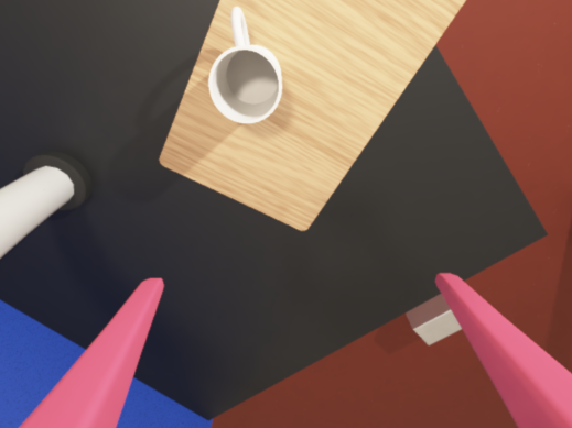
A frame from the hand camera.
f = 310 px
> Give the depth of pixel (352, 189) relative to the camera.
approx. 490 millimeters
> Need the farther of the mug at (245, 77) and pixel (510, 245) from the camera.
pixel (510, 245)
> How far does the camera sit from pixel (251, 352)?
approx. 670 millimeters
